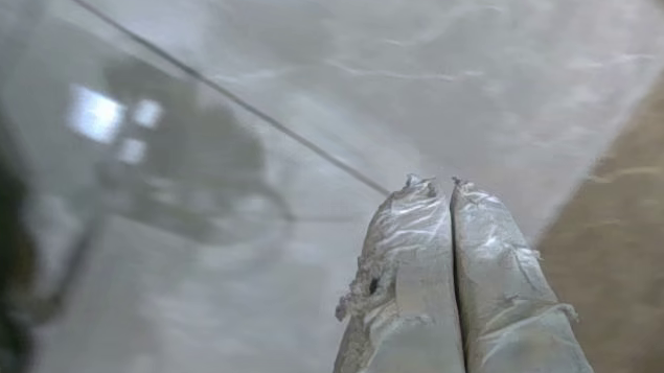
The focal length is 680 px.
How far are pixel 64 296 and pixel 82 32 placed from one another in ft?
0.88

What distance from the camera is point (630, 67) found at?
70.6 cm

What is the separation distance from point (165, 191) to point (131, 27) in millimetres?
161

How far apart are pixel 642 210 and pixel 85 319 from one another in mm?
586

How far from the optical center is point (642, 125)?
703 mm

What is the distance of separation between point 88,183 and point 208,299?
0.17 m

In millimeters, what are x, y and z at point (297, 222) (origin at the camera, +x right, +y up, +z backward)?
(-36, -39, -726)

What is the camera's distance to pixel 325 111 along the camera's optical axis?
67.7 centimetres

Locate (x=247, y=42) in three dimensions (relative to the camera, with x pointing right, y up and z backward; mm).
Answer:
(-77, 132, -649)

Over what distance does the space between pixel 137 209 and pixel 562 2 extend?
47.3 cm

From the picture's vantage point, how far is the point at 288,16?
64.7 cm

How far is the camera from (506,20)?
67.5 centimetres

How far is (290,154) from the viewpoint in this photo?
0.69m

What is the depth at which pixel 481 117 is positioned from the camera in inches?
27.62

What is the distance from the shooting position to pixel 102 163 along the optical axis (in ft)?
2.22

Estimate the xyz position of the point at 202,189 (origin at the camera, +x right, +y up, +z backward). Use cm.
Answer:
(-13.0, -0.5, -70.2)

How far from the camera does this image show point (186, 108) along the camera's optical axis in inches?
26.13

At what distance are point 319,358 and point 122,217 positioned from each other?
0.27 meters
